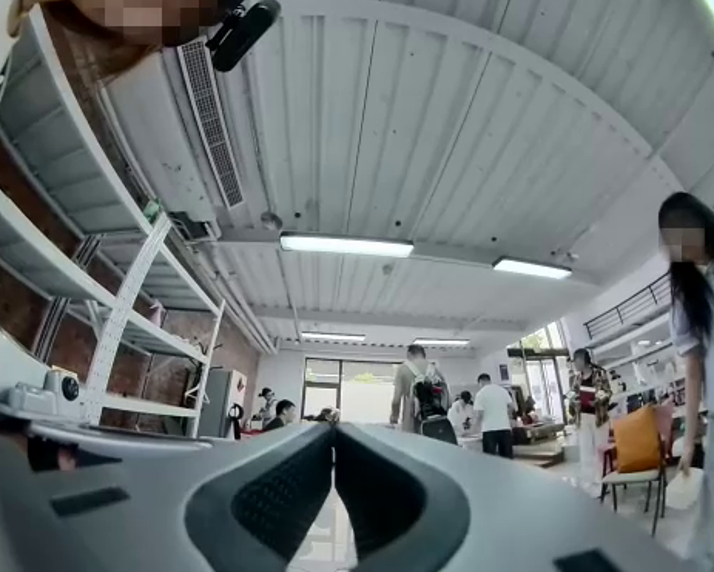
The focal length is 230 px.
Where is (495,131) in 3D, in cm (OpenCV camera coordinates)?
(109.8, -121.4, 155.7)

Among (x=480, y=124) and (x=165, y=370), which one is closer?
(x=480, y=124)

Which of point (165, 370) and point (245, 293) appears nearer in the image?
point (165, 370)

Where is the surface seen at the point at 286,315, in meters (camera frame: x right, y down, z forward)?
(-1.284, 0.525, 4.071)

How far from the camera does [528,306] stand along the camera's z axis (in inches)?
158.29

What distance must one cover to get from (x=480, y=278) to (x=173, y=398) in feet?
14.055

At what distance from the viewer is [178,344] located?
1289mm

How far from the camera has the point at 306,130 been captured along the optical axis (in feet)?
5.234

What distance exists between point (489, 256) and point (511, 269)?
331 mm

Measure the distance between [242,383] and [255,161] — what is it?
99.03 inches

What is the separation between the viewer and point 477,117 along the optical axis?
1486 mm

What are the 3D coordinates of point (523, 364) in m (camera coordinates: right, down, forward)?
(4.555, 2.009, 5.475)

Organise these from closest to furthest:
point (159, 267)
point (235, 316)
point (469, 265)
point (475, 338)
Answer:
point (159, 267) < point (469, 265) < point (235, 316) < point (475, 338)

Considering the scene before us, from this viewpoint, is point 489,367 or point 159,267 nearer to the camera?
point 159,267

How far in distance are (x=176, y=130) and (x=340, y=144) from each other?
1.193m

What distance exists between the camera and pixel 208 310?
1.815 m

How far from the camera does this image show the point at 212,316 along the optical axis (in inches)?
118.82

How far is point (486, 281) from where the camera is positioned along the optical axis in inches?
132.02

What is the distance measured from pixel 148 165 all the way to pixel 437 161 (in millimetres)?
2317

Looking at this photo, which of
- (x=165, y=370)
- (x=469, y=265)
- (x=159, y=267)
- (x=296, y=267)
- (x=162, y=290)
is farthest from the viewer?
(x=296, y=267)

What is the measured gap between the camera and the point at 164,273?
4.294ft

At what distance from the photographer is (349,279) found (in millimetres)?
3364

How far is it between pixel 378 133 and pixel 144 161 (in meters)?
1.822
